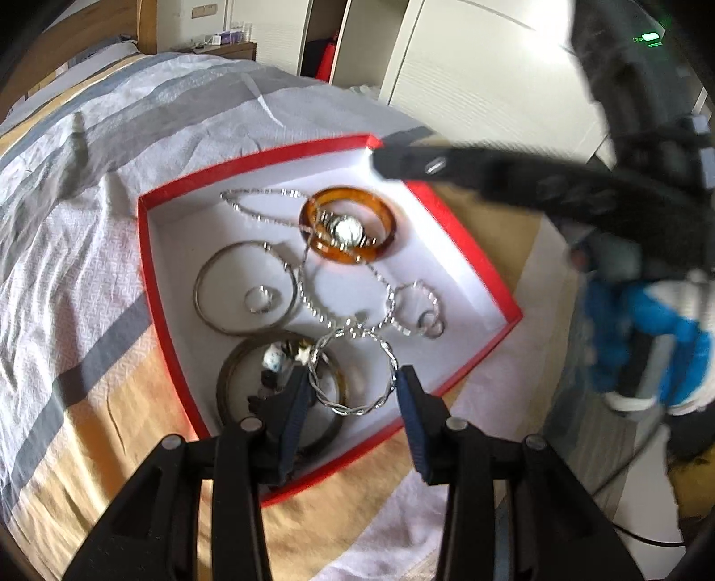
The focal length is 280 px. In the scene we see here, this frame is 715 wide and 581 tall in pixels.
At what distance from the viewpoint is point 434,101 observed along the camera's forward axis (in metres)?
0.78

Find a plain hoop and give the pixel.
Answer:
[246,288]

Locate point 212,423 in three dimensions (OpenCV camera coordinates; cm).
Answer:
(-7.3, 6.3, 11.8)

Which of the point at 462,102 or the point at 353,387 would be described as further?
the point at 462,102

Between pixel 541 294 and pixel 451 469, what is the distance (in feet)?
0.73

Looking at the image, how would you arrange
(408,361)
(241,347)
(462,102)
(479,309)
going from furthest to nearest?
(462,102) → (479,309) → (408,361) → (241,347)

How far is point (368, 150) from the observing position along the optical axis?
9.08 inches

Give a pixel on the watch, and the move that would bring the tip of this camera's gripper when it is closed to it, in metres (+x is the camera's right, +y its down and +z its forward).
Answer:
(346, 230), offset (-0.005, -0.085, 0.063)

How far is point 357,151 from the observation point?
0.23m

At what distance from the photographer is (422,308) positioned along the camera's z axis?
193mm

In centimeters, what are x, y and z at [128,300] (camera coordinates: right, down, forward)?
(-15.3, 0.0, 14.0)

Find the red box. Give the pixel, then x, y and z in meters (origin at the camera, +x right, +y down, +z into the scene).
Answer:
(148, 268), at (-0.120, -0.019, 0.126)

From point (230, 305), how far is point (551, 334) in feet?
0.84

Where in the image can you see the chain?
[304, 296]

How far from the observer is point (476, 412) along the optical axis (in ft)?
0.51

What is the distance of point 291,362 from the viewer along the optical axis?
147 mm

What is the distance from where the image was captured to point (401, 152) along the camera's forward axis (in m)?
0.10

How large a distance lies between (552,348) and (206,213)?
1.005 feet

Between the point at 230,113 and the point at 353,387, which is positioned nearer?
the point at 353,387

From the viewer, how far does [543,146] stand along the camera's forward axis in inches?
25.20

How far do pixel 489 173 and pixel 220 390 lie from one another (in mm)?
157

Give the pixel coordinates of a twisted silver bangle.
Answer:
(353,371)
